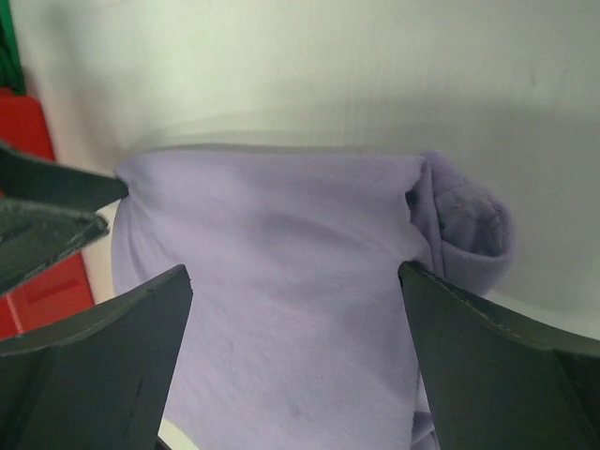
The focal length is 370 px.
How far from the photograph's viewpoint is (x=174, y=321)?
0.13m

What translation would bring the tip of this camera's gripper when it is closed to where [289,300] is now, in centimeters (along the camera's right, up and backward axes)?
(-0.5, -2.3, -6.0)

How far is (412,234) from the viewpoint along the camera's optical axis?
0.15 m

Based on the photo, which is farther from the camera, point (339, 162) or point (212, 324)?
point (212, 324)

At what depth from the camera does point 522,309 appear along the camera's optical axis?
12.9 cm

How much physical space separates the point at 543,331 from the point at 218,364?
9.48 inches

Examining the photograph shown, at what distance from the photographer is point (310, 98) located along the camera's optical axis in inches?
6.64

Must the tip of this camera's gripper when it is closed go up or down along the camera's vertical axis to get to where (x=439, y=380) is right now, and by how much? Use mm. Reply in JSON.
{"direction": "down", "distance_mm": 29}

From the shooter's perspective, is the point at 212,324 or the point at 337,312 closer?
the point at 337,312

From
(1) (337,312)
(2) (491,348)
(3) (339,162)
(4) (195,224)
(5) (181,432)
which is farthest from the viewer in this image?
(5) (181,432)

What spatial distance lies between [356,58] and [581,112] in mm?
82

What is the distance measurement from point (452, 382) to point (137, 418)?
0.09m

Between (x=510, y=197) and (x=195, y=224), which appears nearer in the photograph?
(x=510, y=197)

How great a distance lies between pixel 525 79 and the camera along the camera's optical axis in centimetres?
11.8

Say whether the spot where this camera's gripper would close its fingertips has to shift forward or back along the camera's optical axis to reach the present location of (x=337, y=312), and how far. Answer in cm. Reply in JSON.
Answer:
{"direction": "forward", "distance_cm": 4.2}

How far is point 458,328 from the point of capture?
9.9cm

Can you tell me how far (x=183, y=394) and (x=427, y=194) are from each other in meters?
0.29

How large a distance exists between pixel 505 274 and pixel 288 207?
0.10 meters

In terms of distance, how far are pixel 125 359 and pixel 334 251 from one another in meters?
0.11

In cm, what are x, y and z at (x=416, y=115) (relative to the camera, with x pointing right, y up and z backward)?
(4.5, 4.4, -14.2)

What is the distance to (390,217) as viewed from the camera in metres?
0.15

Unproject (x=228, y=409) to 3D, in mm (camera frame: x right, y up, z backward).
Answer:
(-56, -141, -286)

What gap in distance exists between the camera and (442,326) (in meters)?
0.11

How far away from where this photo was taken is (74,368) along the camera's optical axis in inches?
2.85

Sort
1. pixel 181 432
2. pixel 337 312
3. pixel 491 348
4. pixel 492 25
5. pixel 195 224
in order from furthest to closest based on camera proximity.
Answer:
pixel 181 432 → pixel 195 224 → pixel 337 312 → pixel 492 25 → pixel 491 348

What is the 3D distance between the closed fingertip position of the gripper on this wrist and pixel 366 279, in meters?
0.04

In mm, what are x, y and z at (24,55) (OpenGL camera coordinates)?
(-269, 171, -357)
